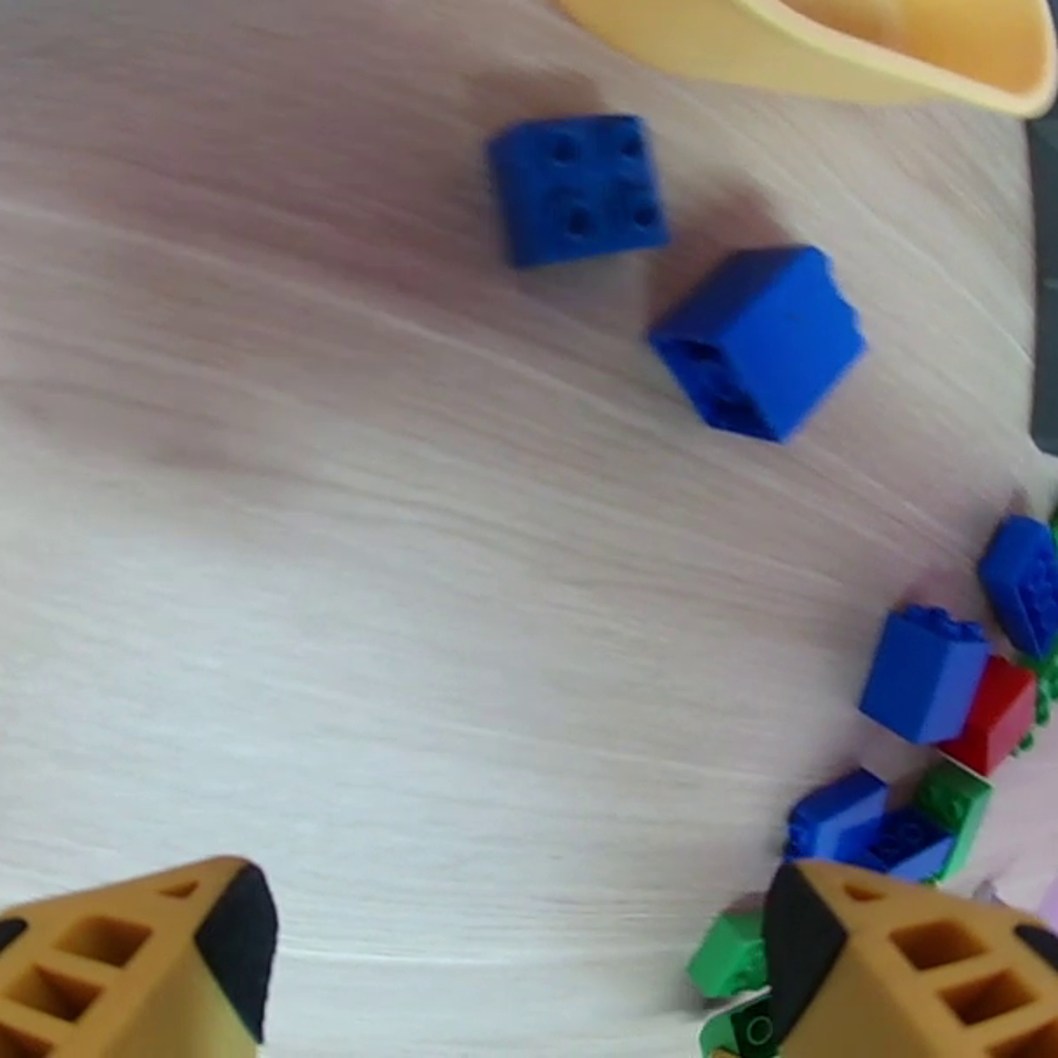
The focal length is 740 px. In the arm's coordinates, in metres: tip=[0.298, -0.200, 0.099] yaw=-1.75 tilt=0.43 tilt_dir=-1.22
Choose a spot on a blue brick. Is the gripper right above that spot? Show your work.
Blue brick: at (757, 347)
Going straight down, the gripper lands at: (378, 654)
Error right in the picture ≈ 0.078 m
Error up in the picture ≈ 0.073 m
Picture right, in the arm's axes = (cos(yaw), sin(yaw)) = (cos(-1.75), sin(-1.75)) = (-0.178, -0.984)
Picture up, in the arm's axes = (-sin(yaw), cos(yaw)) = (0.984, -0.178)
Move = error right * picture right + error up * picture up = 0.078 * (-0.178, -0.984) + 0.073 * (0.984, -0.178) = (0.058, -0.090) m
Goal = tip + move = (0.298, -0.200) + (0.058, -0.090) = (0.356, -0.290) m
Distance to move = sqrt(0.058^2 + (-0.090)^2) = 0.107 m
Lined up (within 0.02 m)? 0.107 >= 0.02, so no
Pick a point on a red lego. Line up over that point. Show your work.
Red lego: at (1003, 707)
Going straight down, the gripper lands at: (378, 654)
Error right in the picture ≈ 0.239 m
Error up in the picture ≈ -0.057 m
Picture right, in the arm's axes = (cos(yaw), sin(yaw)) = (cos(-1.75), sin(-1.75)) = (-0.178, -0.984)
Picture up, in the arm's axes = (-sin(yaw), cos(yaw)) = (0.984, -0.178)
Move = error right * picture right + error up * picture up = 0.239 * (-0.178, -0.984) + (-0.057) * (0.984, -0.178) = (-0.099, -0.225) m
Goal = tip + move = (0.298, -0.200) + (-0.099, -0.225) = (0.199, -0.425) m
Distance to move = sqrt((-0.099)^2 + (-0.225)^2) = 0.246 m
Lined up before the move (within 0.02 m)? 0.246 >= 0.02, so no
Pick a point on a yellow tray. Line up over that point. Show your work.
Yellow tray: at (984, 53)
Going straight down, the gripper lands at: (378, 654)
Error right in the picture ≈ 0.171 m
Error up in the picture ≈ 0.180 m
Picture right, in the arm's axes = (cos(yaw), sin(yaw)) = (cos(-1.75), sin(-1.75)) = (-0.178, -0.984)
Picture up, in the arm's axes = (-sin(yaw), cos(yaw)) = (0.984, -0.178)
Move = error right * picture right + error up * picture up = 0.171 * (-0.178, -0.984) + 0.180 * (0.984, -0.178) = (0.147, -0.200) m
Goal = tip + move = (0.298, -0.200) + (0.147, -0.200) = (0.445, -0.400) m
Distance to move = sqrt(0.147^2 + (-0.200)^2) = 0.248 m
Lined up before the move (within 0.02 m)? 0.248 >= 0.02, so no
